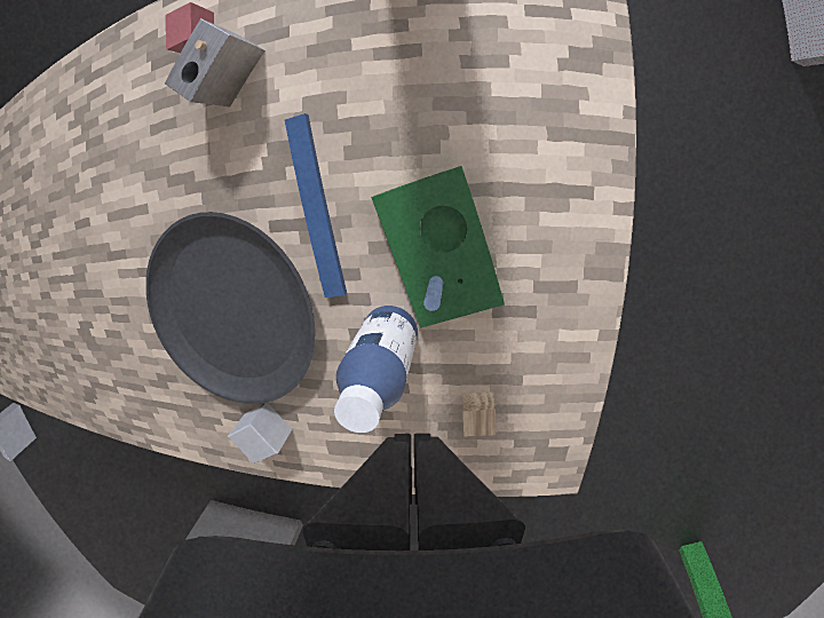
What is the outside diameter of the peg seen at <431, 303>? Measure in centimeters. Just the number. 1.2
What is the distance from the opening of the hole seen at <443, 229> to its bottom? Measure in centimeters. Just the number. 0.7
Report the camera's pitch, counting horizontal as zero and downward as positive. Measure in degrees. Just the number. 67
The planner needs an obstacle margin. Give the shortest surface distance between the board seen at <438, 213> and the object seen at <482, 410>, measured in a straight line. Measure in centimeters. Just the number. 8.7
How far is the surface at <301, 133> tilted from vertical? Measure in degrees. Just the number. 89
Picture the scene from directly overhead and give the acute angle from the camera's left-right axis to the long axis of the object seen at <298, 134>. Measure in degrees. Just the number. 80
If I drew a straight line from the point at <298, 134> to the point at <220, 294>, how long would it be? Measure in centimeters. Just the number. 18.0
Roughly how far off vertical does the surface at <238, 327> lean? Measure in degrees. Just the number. 90
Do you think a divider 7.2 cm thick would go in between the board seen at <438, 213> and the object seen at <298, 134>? no
